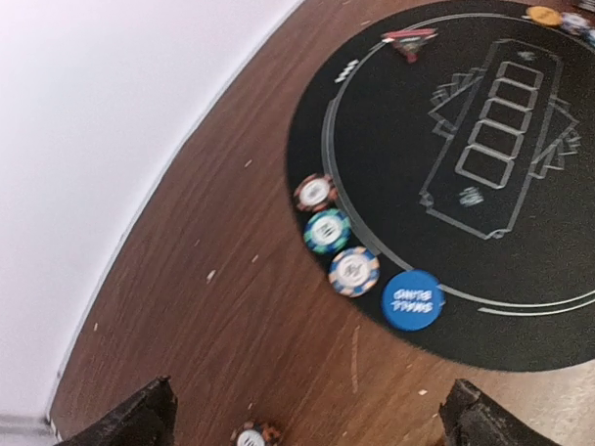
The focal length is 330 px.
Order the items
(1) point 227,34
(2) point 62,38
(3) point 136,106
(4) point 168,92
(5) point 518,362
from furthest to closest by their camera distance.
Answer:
(1) point 227,34 → (4) point 168,92 → (3) point 136,106 → (2) point 62,38 → (5) point 518,362

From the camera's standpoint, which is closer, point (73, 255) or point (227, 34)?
point (73, 255)

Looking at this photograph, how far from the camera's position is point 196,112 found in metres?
0.478

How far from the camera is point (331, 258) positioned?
296 mm

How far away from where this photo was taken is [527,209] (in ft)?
0.783

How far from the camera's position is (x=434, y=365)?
22.5cm

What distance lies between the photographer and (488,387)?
20.0 centimetres

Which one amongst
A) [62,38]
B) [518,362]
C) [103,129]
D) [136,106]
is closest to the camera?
[518,362]

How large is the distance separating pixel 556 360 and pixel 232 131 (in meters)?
0.439

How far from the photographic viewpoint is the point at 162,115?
17.31 inches

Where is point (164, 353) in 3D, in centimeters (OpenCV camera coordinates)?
(-14.8, 14.3, 32.6)

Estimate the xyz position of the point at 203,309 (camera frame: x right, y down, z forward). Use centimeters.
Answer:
(-10.0, 9.0, 32.9)

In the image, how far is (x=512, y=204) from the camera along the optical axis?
0.808 feet

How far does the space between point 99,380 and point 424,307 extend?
0.405m

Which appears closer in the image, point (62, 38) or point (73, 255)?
point (62, 38)

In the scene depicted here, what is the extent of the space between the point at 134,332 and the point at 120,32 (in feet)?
1.250

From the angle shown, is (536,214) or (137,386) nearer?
(536,214)

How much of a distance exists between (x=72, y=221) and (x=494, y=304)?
49.4 cm

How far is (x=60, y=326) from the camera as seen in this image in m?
0.399

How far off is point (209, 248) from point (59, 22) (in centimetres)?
33.6

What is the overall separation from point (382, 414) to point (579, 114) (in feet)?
1.157

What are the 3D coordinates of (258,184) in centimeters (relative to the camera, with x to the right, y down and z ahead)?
(-4.3, -4.3, 36.8)

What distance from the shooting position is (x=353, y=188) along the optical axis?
0.316 metres
